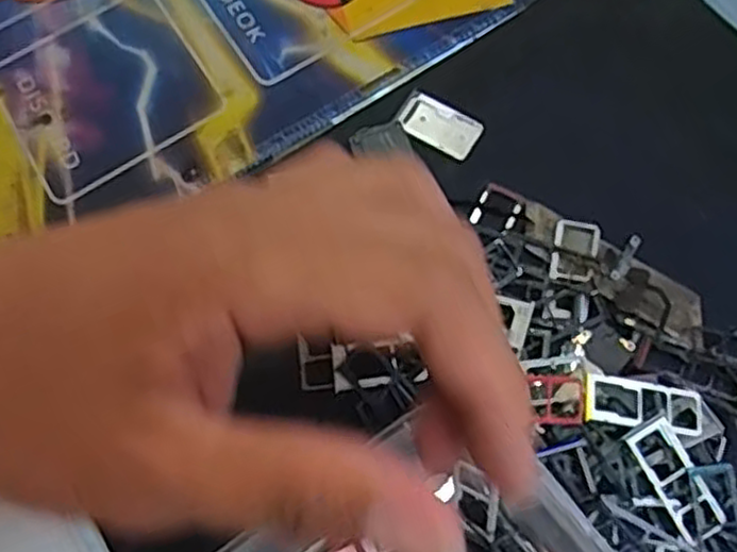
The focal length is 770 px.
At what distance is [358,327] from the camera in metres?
0.154

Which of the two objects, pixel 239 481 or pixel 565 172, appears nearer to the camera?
pixel 239 481

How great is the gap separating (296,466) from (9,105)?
22.8cm

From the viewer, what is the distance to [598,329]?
0.262 m

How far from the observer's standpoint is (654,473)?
9.32 inches

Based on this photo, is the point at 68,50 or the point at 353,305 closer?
the point at 353,305

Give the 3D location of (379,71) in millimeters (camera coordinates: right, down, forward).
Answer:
(4, -81, 306)

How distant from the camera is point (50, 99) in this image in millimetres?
302

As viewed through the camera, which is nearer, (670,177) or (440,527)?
(440,527)

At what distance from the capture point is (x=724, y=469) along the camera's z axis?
237 millimetres

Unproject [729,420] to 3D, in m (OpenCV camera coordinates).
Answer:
(0.116, 0.046, 0.244)

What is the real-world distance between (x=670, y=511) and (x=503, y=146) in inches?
5.55

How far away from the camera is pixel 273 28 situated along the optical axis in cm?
31.5

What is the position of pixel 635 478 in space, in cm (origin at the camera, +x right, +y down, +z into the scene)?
(8.4, 6.4, 24.0)

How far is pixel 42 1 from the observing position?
0.317m

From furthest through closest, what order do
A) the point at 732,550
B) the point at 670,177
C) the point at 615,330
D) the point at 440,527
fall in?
the point at 670,177
the point at 615,330
the point at 732,550
the point at 440,527

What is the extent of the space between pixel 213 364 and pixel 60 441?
33 mm

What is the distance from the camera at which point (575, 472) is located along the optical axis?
24.0 centimetres

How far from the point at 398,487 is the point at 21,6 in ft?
0.895

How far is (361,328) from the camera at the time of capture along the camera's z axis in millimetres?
154

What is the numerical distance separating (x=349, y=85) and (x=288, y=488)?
195mm

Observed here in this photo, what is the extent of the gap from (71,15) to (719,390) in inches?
11.23

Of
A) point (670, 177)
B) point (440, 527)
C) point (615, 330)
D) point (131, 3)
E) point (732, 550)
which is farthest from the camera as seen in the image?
point (131, 3)
